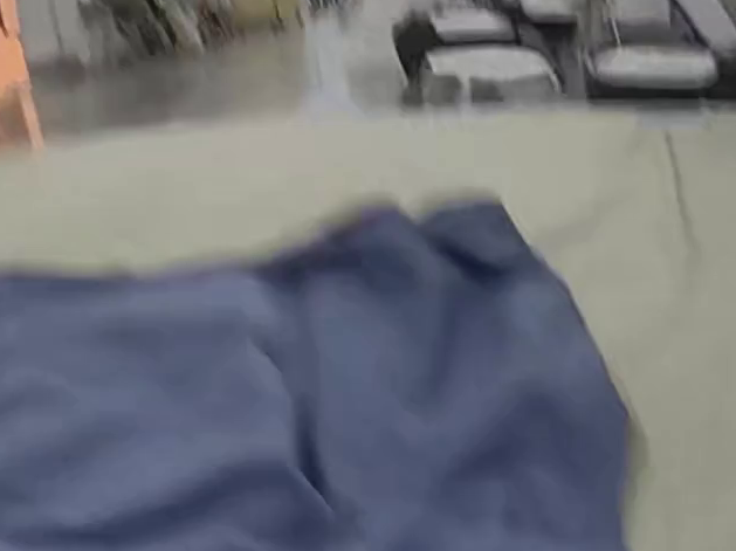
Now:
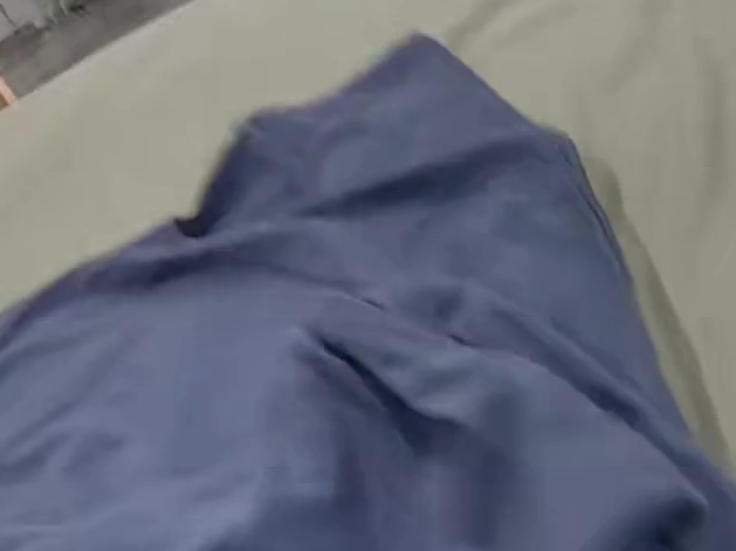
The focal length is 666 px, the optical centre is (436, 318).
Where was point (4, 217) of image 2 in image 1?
[52, 255]
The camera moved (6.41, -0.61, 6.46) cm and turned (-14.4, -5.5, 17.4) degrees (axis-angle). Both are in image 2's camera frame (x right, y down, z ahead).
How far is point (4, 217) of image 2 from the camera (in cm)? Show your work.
In image 1: (52, 255)
Lens distortion: too large to triangulate
Estimated depth ≈ 56.9 cm
